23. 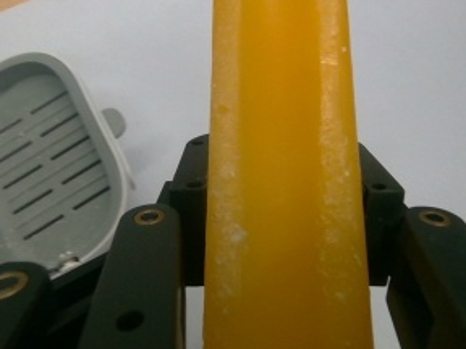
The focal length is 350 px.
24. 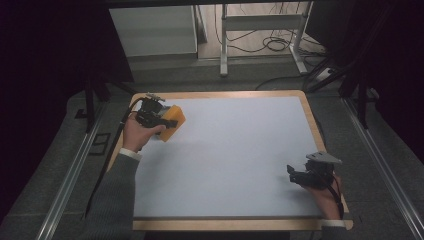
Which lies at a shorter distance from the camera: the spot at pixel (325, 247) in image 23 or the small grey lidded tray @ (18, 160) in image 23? spot at pixel (325, 247) in image 23
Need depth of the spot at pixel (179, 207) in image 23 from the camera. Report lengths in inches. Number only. 3.3
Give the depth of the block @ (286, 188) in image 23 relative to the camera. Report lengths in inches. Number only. 2.9
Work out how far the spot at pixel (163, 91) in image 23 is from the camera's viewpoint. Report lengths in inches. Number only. 10.3
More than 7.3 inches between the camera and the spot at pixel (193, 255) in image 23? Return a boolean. False
